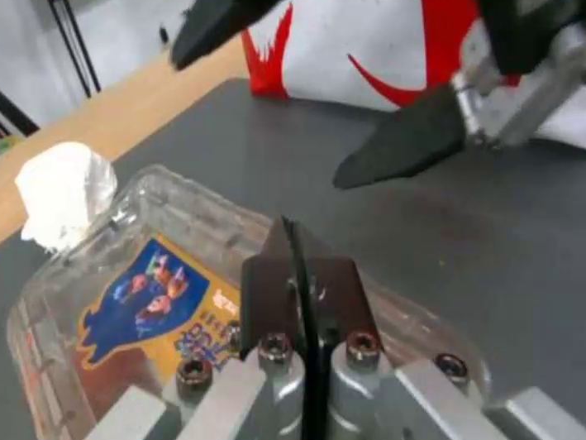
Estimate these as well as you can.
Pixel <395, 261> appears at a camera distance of 204 millimeters.
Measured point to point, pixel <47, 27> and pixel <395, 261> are 2981 millimeters apart.
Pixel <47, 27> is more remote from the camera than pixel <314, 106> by 2153 millimeters.
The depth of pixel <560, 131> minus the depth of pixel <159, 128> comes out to -207 millimeters.
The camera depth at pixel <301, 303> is 119 millimeters.
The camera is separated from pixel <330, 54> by 278 millimeters.
